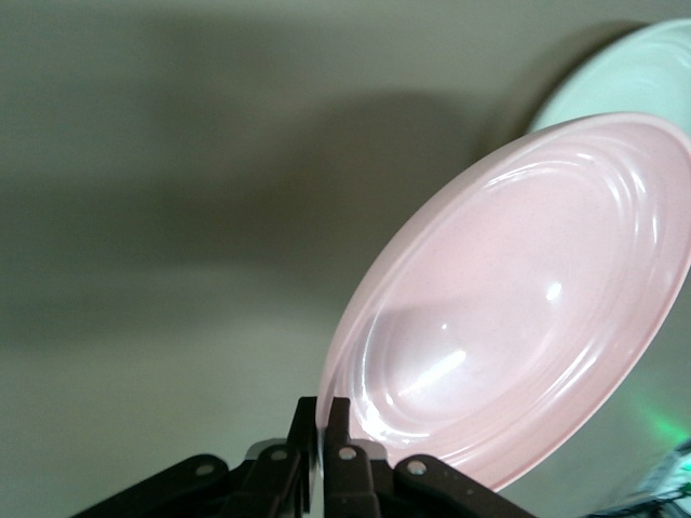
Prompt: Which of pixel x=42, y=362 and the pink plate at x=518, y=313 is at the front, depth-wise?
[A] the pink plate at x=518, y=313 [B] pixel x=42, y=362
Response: A

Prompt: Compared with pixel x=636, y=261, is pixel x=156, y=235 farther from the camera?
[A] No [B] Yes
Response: B

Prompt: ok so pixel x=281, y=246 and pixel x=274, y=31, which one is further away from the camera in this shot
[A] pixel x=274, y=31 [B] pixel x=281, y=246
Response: B

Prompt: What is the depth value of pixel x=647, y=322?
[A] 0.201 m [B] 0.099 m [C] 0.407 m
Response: A

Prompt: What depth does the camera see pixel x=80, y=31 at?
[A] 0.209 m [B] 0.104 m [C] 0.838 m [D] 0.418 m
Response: A

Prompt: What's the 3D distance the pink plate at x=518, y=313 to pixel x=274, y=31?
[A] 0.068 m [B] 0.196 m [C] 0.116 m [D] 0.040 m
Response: B

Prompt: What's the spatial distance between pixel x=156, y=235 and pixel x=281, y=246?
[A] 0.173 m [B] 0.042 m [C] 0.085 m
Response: C

